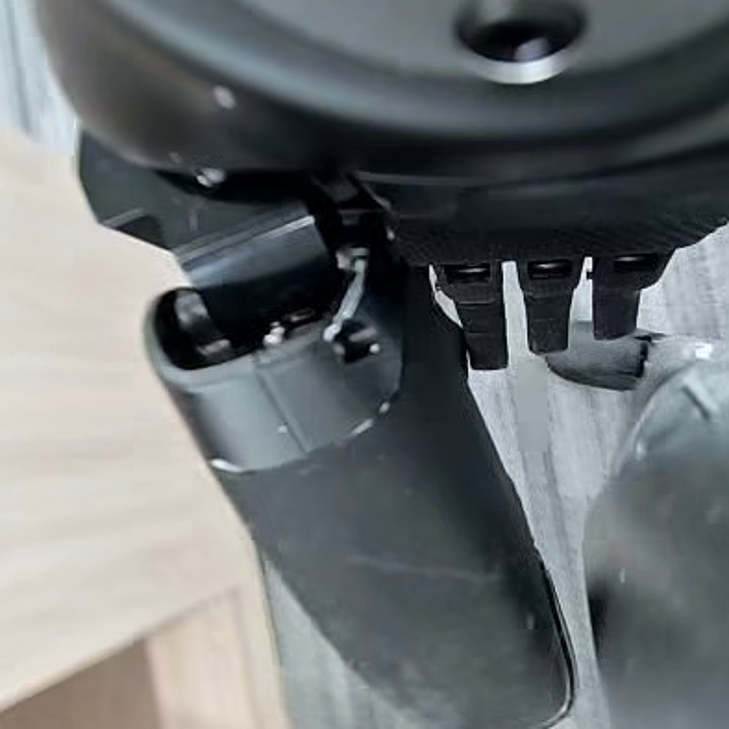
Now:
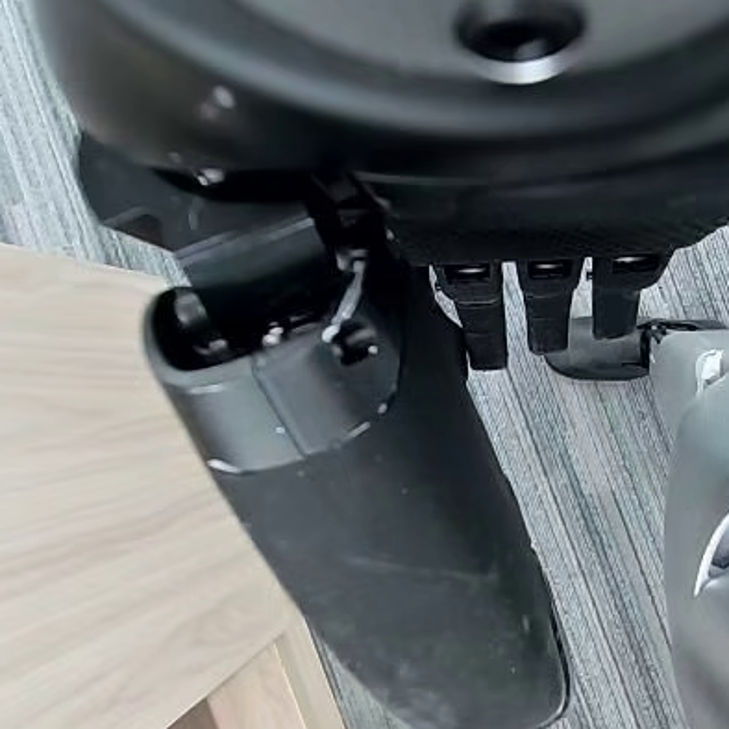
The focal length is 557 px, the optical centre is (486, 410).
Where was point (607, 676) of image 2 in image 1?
hidden
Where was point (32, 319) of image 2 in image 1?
[40, 218]
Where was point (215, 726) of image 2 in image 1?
[150, 670]
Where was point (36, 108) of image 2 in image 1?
hidden
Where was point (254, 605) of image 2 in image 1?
[212, 552]
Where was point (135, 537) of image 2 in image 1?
[104, 456]
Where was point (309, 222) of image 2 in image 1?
on the gripper
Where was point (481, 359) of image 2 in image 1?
on the gripper
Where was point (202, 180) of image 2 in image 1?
on the gripper
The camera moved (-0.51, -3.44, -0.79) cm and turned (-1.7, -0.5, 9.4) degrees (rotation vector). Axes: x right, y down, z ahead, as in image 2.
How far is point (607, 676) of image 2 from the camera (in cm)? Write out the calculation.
In image 1: hidden, so can't triangulate
Depth ≈ 63.9 cm
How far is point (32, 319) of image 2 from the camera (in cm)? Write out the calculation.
In image 1: (40, 218)
Lens distortion: small
Without the rotation = (40, 218) rotated by (1.7, 0.5, -9.4) degrees = (17, 276)
Shift in y = 276 - 319 = -43 px
Pixels from centre = 276 - 410 = -134 px
Depth = (focal length × move down - pixels from centre × move ahead) / shift = (557 × (-3.44) - (-134) × (-0.79)) / (-43) = (-1916.08 - 105.86) / (-43) = -2021.94 / (-43) = 47.0 cm
